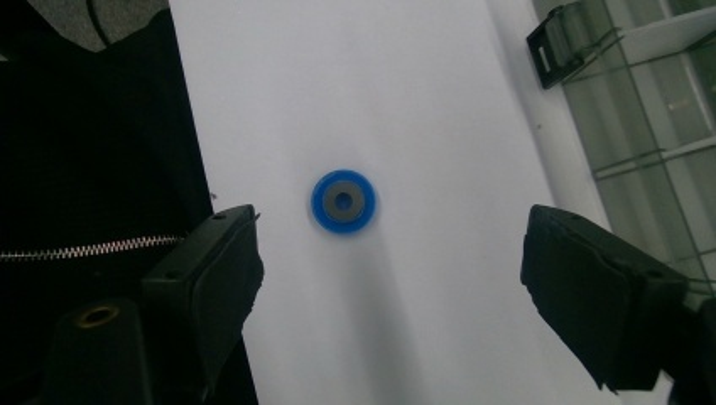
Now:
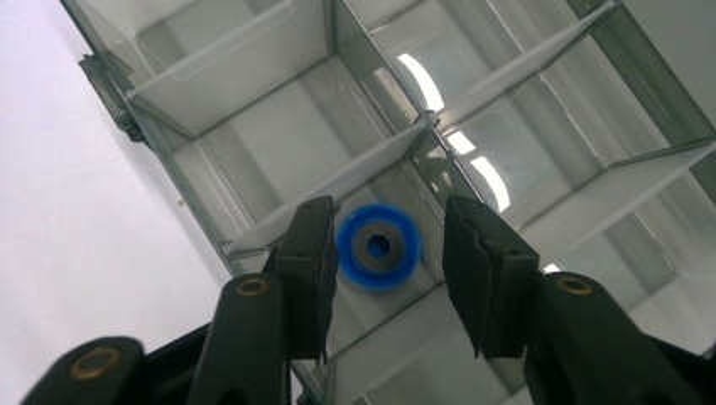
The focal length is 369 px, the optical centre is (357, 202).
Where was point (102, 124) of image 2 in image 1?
[492, 53]
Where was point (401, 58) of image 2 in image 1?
out of view
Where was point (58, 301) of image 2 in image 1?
[433, 169]
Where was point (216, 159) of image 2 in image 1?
[573, 103]
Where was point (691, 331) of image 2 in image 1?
out of view
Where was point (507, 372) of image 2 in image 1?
out of view
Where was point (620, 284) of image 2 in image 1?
out of view
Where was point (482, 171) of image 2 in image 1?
out of view
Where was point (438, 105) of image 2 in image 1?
out of view
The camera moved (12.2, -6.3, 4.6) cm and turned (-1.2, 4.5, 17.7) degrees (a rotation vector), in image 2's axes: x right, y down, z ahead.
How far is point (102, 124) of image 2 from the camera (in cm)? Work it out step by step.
Same point in image 1: (492, 53)
Lens distortion: small
With the camera's turn undone = (492, 53) rotated by (1.2, -4.5, -17.7) degrees = (410, 18)
Shift in x = 410 - 102 = 308 px
Pixels from centre = 410 - 357 = 53 px
Depth = (focal length * move right - pixels from centre * move ahead) / shift = (369 * 12.2 - 53 * 4.6) / 308 = (4501.8 - 243.8) / 308 = 4258 / 308 = 13.8 cm
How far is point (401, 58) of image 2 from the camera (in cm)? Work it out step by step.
Same point in image 1: out of view, so can't triangulate
Depth ~ 14.2 cm
